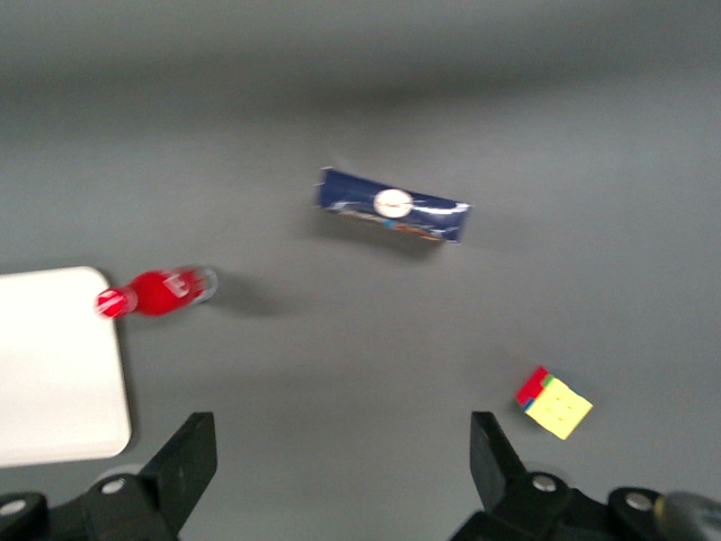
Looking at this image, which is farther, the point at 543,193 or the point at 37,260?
the point at 37,260

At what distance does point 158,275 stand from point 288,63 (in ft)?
1.034

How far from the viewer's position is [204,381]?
602 millimetres

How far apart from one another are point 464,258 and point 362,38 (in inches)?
12.32

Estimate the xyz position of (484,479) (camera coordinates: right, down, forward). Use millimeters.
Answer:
(32, 57, 117)

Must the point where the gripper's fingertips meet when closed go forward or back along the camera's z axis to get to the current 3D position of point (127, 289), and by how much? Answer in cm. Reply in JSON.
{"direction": "forward", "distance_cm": 28.3}

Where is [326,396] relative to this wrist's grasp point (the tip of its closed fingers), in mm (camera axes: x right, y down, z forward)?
(-45, 118, 439)

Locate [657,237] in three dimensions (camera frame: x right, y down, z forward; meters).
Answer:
(0.376, -0.044, 0.555)

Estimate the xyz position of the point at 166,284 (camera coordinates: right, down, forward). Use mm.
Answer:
(-220, 15, 476)

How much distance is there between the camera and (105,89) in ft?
1.889

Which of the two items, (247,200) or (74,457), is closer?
(247,200)

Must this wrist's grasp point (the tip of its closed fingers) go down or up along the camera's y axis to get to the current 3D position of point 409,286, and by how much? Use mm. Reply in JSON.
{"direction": "up", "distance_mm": 32}

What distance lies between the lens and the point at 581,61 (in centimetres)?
54.4

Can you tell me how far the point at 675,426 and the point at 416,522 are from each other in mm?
372

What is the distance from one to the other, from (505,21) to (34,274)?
0.716m

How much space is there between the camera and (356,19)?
0.553 m

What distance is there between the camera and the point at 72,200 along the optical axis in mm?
590

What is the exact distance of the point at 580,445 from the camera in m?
0.581

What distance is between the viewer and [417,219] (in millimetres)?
440

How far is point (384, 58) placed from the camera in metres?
0.555

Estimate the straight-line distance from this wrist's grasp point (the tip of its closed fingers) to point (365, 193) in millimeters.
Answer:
317

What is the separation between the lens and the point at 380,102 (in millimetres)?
560

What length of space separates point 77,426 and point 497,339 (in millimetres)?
603

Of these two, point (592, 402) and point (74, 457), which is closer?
point (592, 402)

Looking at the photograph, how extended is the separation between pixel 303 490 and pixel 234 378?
0.186 meters
